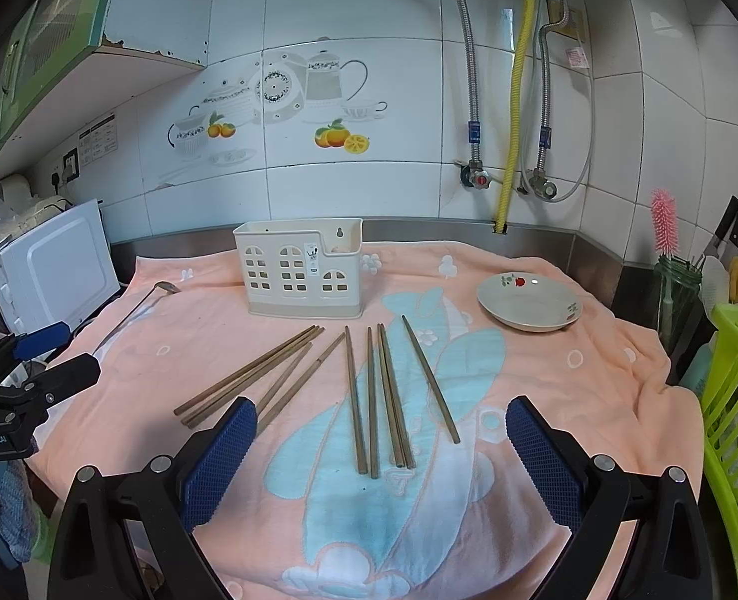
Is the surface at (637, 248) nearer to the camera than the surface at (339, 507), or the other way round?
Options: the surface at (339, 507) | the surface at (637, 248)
the surface at (339, 507)
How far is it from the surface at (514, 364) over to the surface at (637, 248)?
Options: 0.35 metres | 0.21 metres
0.35 metres
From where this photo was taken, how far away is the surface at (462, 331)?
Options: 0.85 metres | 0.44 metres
0.44 metres
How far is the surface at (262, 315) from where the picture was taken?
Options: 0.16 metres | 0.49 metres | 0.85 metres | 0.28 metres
0.49 metres
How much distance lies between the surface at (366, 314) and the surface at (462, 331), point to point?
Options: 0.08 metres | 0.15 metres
0.15 metres
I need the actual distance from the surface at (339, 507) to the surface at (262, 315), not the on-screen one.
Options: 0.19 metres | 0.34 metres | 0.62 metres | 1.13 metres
0.34 metres
